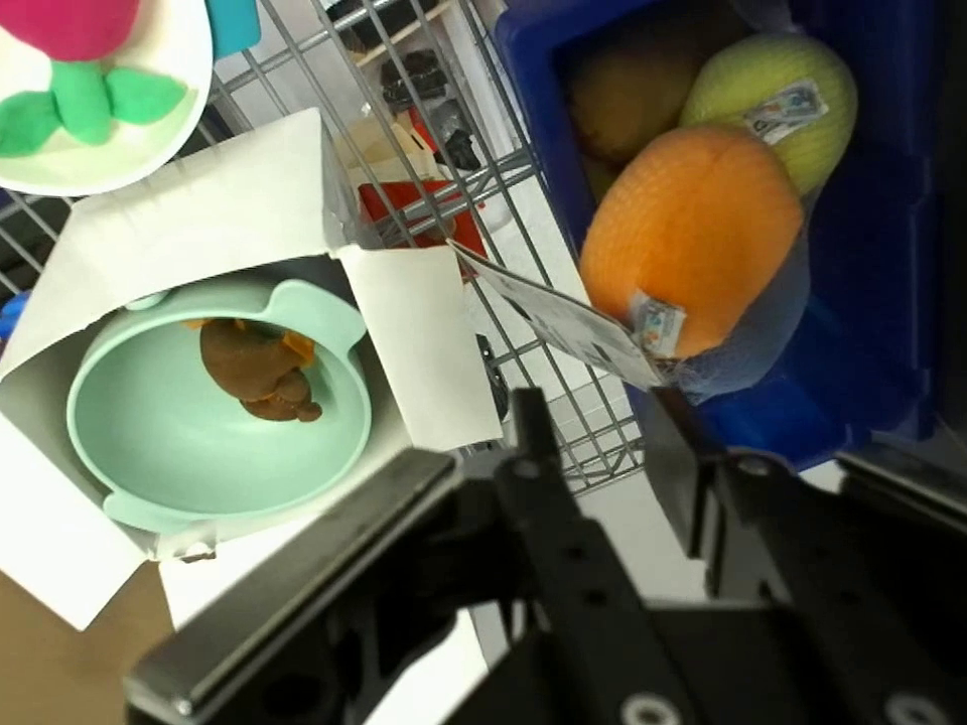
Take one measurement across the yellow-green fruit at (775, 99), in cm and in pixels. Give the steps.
True span: about 5.7 cm
Edges: (709, 60), (849, 142)
Apparent span = sqrt((849 - 709)^2 + (142 - 60)^2) = 162 px
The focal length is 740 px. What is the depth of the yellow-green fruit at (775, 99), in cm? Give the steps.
Distance from the camera = focal length * true span / apparent span = 740 * 5.7 / 162 = 26.0 cm
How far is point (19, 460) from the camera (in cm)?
29.2
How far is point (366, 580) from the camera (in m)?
0.10
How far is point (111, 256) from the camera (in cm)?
31.0
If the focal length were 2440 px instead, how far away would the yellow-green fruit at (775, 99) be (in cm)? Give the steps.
Distance from the camera = focal length * true span / apparent span = 2440 * 5.7 / 162 = 85.9 cm
